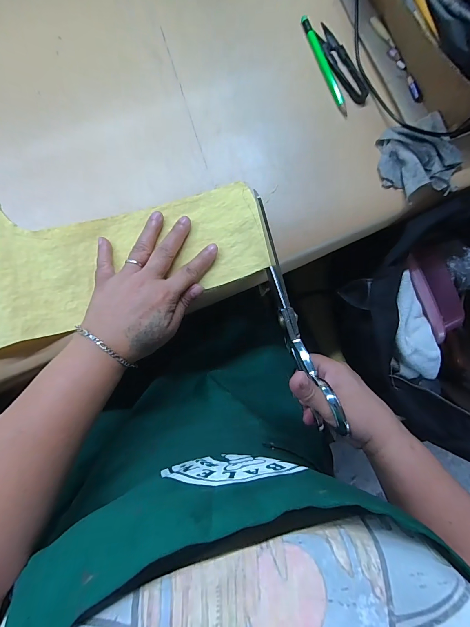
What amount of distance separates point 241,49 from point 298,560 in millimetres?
441

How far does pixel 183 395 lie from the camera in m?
0.378

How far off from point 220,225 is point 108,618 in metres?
0.288

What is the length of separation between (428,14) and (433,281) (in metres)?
0.288

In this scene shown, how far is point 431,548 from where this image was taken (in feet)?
0.545

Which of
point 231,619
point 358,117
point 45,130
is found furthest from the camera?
point 358,117

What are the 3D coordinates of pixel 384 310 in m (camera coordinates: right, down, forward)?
(0.178, -0.004, 0.376)

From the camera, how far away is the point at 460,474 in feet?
3.998

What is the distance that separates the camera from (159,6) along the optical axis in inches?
12.96

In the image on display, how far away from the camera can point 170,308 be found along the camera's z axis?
0.283 m

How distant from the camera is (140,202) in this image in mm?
321

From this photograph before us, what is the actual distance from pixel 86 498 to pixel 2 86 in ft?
1.243

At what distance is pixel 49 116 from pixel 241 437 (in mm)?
372

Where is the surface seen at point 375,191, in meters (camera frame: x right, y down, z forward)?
(0.153, -0.132, 0.344)

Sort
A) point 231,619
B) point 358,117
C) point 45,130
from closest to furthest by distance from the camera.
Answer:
1. point 231,619
2. point 45,130
3. point 358,117

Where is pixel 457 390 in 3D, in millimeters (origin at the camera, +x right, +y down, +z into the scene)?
(334, 114, 473)

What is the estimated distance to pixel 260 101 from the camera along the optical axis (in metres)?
0.335

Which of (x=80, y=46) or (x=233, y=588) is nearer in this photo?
(x=233, y=588)

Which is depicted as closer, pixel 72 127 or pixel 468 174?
pixel 72 127

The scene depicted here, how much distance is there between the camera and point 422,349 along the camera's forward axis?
384 mm

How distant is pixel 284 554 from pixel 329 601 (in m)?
0.026

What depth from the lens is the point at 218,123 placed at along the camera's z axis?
32.8cm

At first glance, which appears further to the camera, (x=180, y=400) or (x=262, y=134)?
(x=180, y=400)
